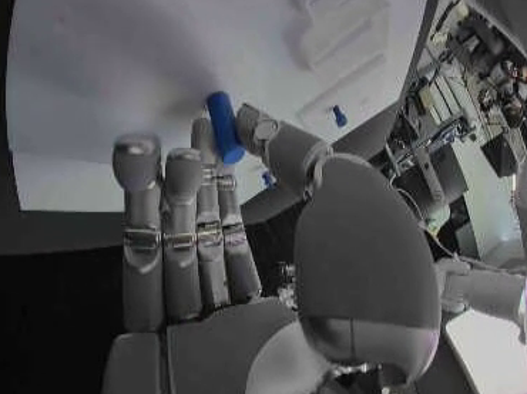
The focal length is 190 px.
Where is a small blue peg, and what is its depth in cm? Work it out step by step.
Location: (222, 124)
Endpoints: (215, 92), (234, 162)
Span in pixels = √((234 - 215)² + (162 - 92)²) = 73 px
Physical span ≈ 4.3 cm
Distance = focal length × physical span / span in pixels = 190 × 4.3 / 73 = 11.2 cm
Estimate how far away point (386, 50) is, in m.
0.16
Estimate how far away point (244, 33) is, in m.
0.10
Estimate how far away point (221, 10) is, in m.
0.09
